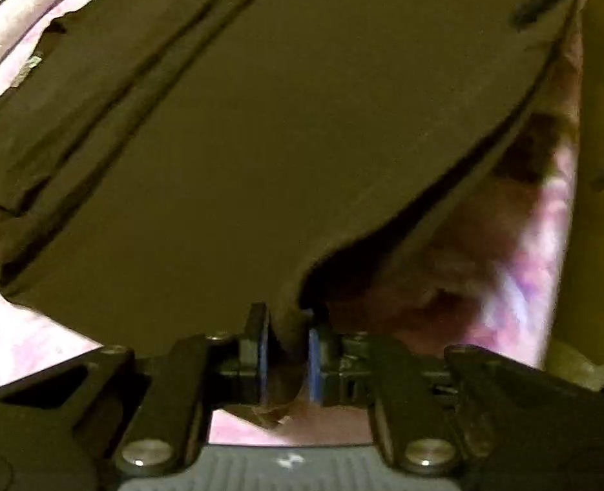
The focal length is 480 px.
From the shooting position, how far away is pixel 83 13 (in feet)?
1.860

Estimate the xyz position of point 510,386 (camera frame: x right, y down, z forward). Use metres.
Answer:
(0.037, 0.026, 0.078)

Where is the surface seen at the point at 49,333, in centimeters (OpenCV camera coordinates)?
(-18.0, 6.7, 30.8)

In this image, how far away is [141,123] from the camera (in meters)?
0.398

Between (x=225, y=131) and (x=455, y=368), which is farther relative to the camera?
(x=225, y=131)

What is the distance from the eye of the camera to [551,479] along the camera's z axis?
0.173 ft

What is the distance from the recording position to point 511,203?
0.267 meters

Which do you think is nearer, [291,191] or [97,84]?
[291,191]

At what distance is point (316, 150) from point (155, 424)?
269 mm

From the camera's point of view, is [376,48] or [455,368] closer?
[455,368]

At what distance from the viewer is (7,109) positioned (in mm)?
505

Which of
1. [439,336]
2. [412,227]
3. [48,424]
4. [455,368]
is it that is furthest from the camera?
[439,336]

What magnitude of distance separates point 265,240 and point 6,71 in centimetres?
55.4

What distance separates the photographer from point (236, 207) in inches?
12.28

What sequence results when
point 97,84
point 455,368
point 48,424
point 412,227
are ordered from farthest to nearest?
point 97,84 → point 412,227 → point 455,368 → point 48,424

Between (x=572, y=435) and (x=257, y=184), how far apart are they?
277mm

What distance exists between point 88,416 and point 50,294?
0.966ft

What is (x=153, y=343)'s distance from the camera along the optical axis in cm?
27.7

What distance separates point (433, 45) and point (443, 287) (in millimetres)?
198

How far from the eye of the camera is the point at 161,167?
35.4cm

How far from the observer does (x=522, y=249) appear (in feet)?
0.832

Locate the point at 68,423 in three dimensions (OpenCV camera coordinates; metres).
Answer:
(-0.036, 0.028, 0.065)

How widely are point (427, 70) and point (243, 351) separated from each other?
0.291 m
